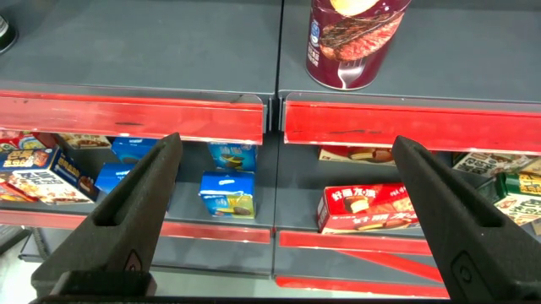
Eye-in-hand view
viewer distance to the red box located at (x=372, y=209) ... 47 centimetres
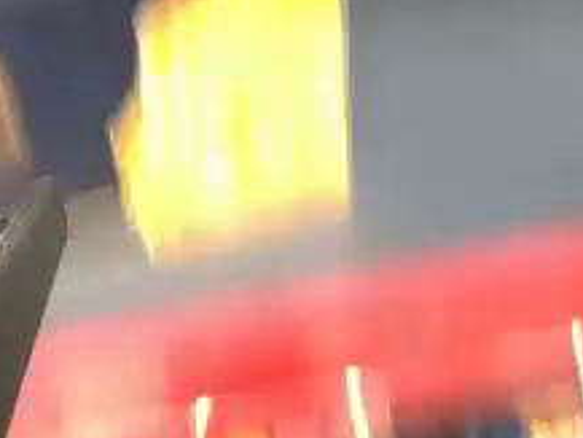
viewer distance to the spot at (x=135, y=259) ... 26 centimetres
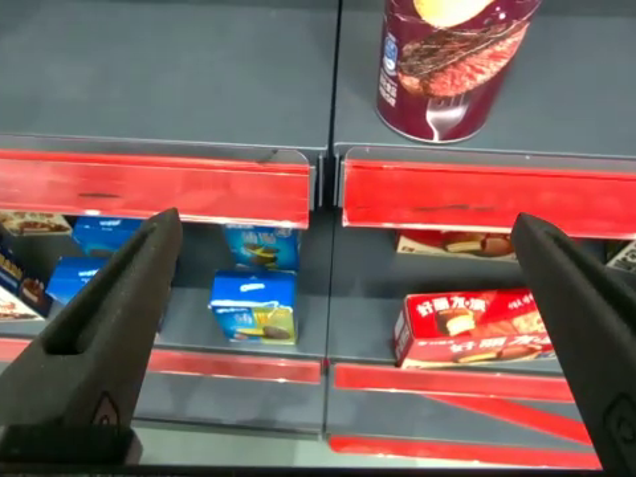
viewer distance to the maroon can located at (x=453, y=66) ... 19 centimetres
